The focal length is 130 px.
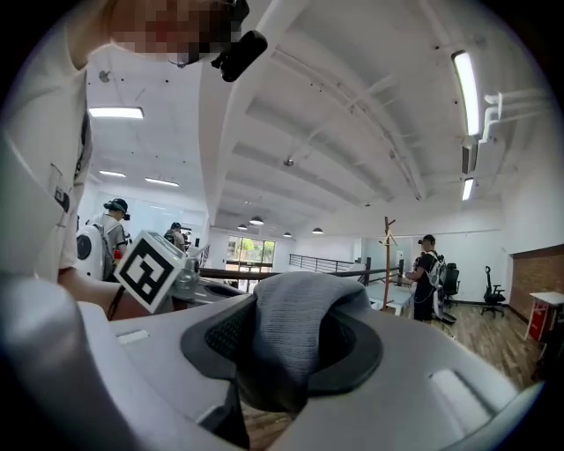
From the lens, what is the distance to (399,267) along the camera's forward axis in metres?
3.823

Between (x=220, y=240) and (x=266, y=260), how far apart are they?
8.529ft

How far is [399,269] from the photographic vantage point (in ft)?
12.451

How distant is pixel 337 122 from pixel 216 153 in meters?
2.252

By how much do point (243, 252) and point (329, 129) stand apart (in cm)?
614.5

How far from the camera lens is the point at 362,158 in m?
2.856

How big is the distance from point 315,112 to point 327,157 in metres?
1.163

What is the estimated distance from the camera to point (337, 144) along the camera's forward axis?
2.623 metres

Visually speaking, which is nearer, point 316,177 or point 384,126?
point 384,126

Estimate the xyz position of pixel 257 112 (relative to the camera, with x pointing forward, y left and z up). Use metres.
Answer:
(1.972, 0.438, 2.132)

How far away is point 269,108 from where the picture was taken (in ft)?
6.333

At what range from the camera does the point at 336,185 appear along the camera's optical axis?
4.588m

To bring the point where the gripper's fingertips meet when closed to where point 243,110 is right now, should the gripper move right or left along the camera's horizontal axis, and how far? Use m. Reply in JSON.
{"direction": "left", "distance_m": 0.679}

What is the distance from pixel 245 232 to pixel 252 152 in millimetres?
4138

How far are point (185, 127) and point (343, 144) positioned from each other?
3735 mm

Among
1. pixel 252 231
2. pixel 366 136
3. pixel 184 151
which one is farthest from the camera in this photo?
pixel 252 231

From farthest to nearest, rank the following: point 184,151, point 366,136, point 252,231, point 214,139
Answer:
point 252,231
point 184,151
point 366,136
point 214,139

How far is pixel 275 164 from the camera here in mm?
3702

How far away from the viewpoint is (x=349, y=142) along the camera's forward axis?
2438 mm

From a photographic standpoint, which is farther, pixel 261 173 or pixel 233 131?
pixel 261 173

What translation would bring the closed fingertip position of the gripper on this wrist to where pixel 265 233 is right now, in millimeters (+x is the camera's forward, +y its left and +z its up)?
(6804, 828, -239)

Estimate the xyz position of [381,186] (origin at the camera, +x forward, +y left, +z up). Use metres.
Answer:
(3.820, -3.387, 1.434)

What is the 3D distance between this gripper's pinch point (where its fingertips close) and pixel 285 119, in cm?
298.0

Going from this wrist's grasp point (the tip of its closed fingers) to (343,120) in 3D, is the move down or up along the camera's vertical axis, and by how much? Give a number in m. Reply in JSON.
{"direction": "up", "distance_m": 2.031}

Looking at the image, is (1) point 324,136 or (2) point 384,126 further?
(1) point 324,136

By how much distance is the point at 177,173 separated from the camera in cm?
414.5

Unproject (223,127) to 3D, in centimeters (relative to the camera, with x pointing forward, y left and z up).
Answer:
(91.8, 49.3, 85.7)
